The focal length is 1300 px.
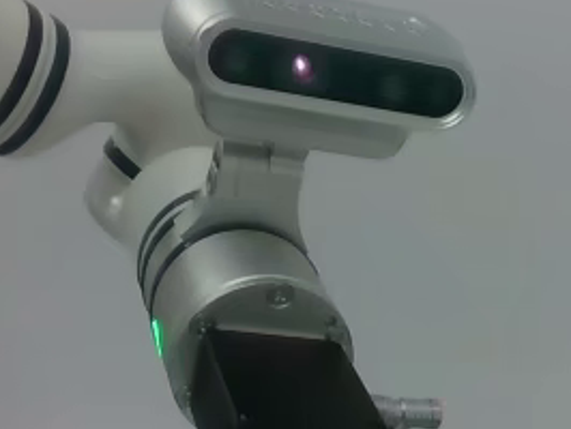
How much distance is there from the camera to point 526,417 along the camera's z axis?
35.36 inches

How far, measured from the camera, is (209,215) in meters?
0.496

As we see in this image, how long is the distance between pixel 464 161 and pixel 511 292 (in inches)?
3.83

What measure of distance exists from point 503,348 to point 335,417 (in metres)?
0.508

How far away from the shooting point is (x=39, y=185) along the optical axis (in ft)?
2.814

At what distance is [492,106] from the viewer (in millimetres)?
885

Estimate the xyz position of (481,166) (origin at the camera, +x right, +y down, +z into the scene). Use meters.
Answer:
(0.134, -0.033, 0.887)

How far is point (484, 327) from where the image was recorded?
2.928 ft

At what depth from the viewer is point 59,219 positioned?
860mm

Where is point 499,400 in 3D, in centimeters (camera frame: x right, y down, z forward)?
(14.9, 13.0, 89.6)

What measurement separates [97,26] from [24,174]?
106mm

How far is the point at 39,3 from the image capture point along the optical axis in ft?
2.784

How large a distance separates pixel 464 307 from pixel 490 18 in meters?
0.198

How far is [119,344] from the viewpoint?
0.869m

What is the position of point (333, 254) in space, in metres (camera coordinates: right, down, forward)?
(0.033, 0.027, 0.880)

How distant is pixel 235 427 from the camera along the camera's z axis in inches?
15.42

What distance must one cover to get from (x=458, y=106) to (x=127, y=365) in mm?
461

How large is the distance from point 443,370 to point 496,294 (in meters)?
0.064
